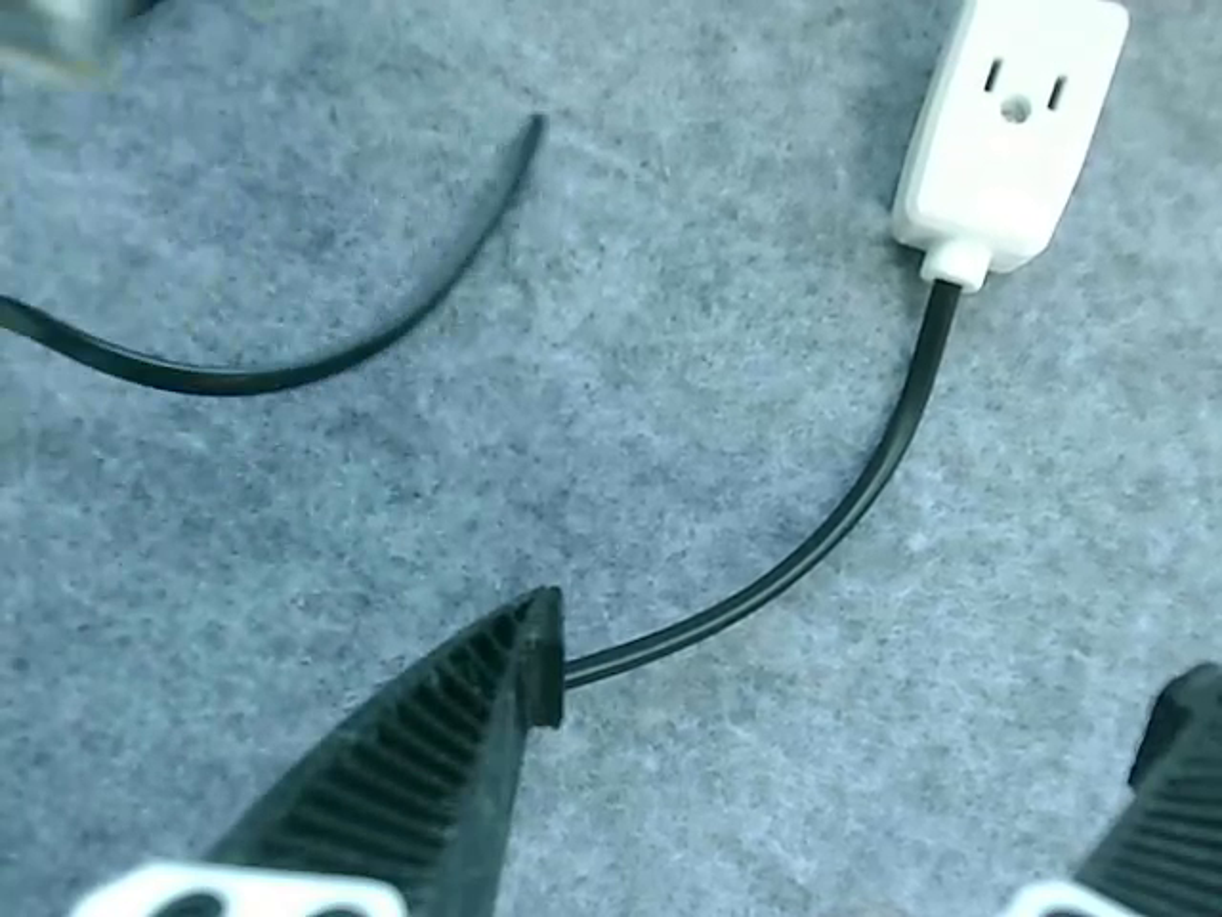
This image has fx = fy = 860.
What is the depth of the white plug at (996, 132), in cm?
15.3
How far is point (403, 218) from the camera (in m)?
0.165
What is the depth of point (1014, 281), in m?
0.174
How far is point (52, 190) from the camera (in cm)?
16.0
